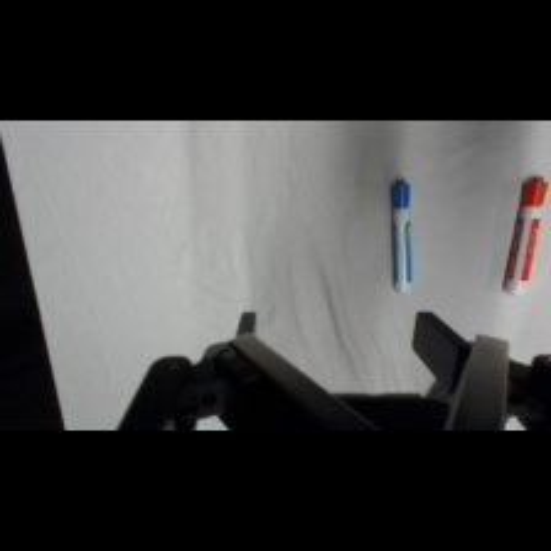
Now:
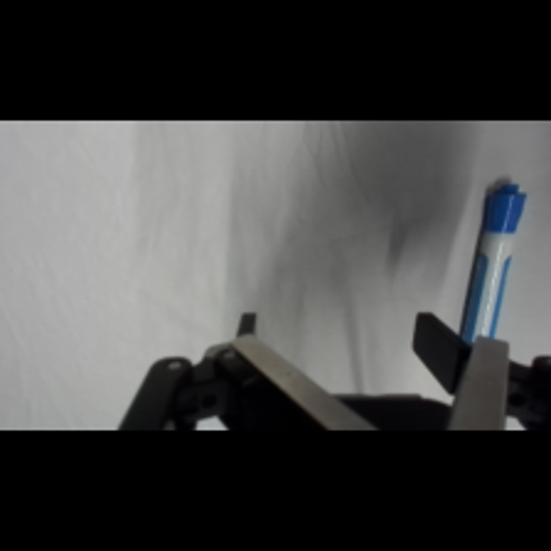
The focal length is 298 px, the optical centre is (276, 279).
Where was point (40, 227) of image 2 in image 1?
[117, 240]
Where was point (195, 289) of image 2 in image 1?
[219, 268]
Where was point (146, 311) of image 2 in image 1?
[188, 287]
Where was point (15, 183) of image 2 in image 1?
[101, 214]
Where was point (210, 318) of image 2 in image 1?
[230, 287]
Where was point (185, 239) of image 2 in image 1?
[211, 236]
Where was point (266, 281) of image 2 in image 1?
[264, 257]
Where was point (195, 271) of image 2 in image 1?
[218, 256]
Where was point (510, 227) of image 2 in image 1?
[402, 204]
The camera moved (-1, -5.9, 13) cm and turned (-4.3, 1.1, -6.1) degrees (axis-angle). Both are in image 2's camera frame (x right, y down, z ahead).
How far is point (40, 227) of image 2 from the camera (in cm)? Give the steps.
Match in image 1: (117, 240)
Lens distortion: small
With the camera's turn undone = (117, 240) rotated by (4.3, -1.1, 6.1) degrees = (114, 199)
Disparity in x = 114 - 40 = 74 px
Pixels from centre = 114 - 276 = -162 px
Depth = (focal length * move right - pixels from centre * move ahead) / disparity = (298 * (-1) - (-162) * 13) / 74 = (-298 - (-2106)) / 74 = 1808 / 74 = 24.4 cm
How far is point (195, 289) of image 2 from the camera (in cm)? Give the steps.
Match in image 1: (219, 268)
Lens distortion: small
With the camera's turn undone = (219, 268) rotated by (4.3, -1.1, 6.1) degrees = (215, 239)
Disparity in y = 239 - 289 = -50 px
Pixels from centre = 239 - 279 = -40 px
Depth = (focal length * move down - pixels from centre * move ahead) / disparity = (298 * (-5.9) - (-40) * 13) / (-50) = (-1758.2 - (-520)) / (-50) = -1238.2 / (-50) = 24.8 cm
